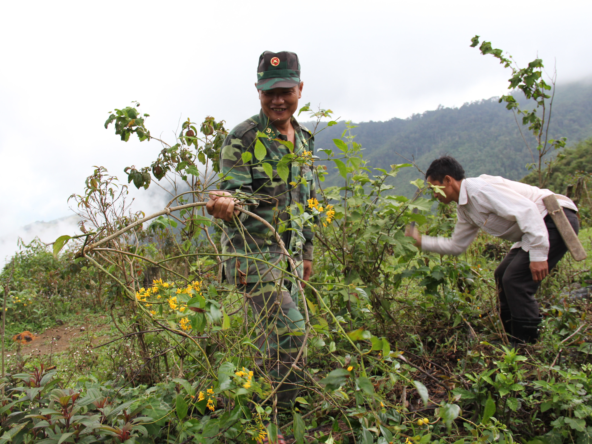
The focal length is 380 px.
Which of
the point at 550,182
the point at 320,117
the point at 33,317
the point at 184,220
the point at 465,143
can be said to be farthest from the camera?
the point at 465,143

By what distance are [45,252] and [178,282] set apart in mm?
6232

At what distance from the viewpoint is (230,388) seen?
3.33 ft

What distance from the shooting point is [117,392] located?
1.52m

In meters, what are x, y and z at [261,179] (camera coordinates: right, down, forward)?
(-0.19, -0.23, 2.10)

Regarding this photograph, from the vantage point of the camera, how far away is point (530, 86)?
3.61 metres

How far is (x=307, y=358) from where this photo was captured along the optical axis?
215cm

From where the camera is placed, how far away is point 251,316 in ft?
6.08

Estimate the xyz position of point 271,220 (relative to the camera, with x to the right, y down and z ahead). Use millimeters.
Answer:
(-137, -6, 2094)

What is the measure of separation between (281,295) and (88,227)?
229 cm

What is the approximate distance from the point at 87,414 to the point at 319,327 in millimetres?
788

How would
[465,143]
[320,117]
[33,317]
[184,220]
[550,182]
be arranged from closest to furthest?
[184,220], [320,117], [33,317], [550,182], [465,143]

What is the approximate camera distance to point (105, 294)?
3.08 meters

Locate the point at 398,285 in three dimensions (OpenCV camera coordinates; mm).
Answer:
(679, 424, 2553)

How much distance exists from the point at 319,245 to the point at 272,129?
1.16 metres

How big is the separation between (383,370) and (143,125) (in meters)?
2.46

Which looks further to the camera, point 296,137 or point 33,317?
point 33,317

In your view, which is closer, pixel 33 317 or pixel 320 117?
pixel 320 117

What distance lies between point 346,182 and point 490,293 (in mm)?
1401

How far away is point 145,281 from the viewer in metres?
3.48

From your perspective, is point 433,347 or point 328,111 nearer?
point 328,111

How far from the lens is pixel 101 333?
409cm

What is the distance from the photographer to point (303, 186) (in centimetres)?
227
